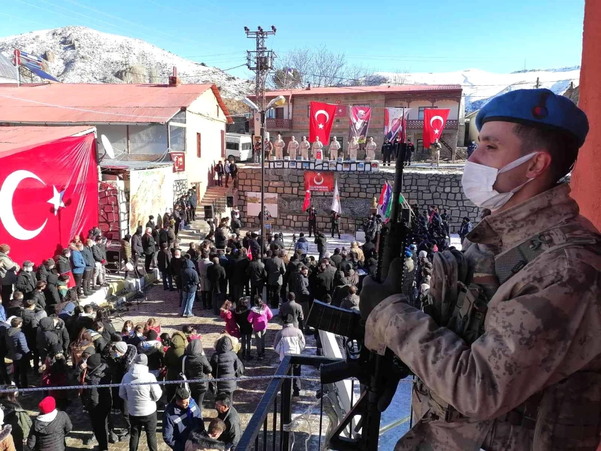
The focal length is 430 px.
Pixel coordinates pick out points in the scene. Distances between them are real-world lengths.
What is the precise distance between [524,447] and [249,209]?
52.6 feet

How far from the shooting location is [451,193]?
21625 mm

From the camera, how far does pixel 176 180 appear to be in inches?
820

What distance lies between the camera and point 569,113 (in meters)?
1.30

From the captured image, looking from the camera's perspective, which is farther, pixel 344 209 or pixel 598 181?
pixel 344 209

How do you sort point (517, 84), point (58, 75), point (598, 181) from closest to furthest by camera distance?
point (598, 181)
point (517, 84)
point (58, 75)

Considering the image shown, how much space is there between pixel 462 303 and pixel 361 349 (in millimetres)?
581

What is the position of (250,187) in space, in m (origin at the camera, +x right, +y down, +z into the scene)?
(-2.75, -2.09, 23.59)

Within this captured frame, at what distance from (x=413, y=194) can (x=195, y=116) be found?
12.4m

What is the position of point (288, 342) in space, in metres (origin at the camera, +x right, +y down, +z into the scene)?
(-0.21, 2.04, 7.48)

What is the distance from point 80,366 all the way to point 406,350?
6.15m

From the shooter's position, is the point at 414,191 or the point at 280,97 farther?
the point at 414,191

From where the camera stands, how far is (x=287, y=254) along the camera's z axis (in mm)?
14125

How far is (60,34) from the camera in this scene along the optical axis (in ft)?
250

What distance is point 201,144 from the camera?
2442cm

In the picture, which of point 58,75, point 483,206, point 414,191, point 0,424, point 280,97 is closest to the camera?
point 483,206

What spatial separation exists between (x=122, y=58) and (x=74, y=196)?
2610 inches

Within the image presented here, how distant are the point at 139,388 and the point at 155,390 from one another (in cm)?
20

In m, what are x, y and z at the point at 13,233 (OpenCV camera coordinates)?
(-6.97, 0.20, 10.38)

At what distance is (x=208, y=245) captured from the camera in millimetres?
11977

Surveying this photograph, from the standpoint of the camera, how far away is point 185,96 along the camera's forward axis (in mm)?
23297

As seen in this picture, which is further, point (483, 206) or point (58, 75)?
point (58, 75)

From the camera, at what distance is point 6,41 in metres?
78.6
